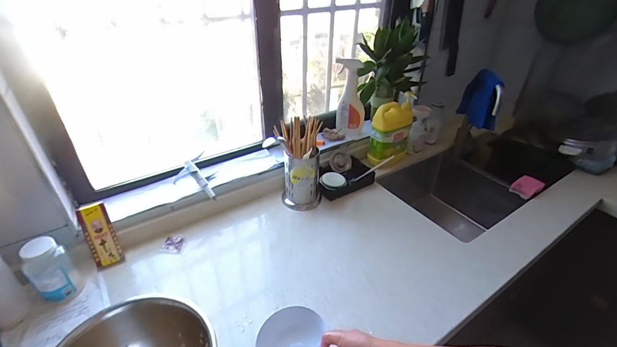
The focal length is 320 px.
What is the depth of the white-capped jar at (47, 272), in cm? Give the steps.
Opposite edges: (33, 238), (69, 299)
Real span ≈ 14.6 cm
Span in pixels = √((69 − 33)² + (299 − 238)²) = 71 px
Depth = focal length × real span ÷ span in pixels = 320 × 14.6 ÷ 71 = 65.8 cm
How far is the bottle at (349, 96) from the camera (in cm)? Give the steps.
Opposite edges: (350, 58), (349, 136)
Real span ≈ 26.3 cm
Span in pixels = √((350 − 349)² + (136 − 58)²) = 78 px
Depth = focal length × real span ÷ span in pixels = 320 × 26.3 ÷ 78 = 107.9 cm
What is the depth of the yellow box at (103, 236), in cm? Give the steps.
Opposite edges: (88, 205), (112, 266)
Real span ≈ 15.2 cm
Span in pixels = √((112 − 88)² + (266 − 205)²) = 66 px
Depth = focal length × real span ÷ span in pixels = 320 × 15.2 ÷ 66 = 73.7 cm
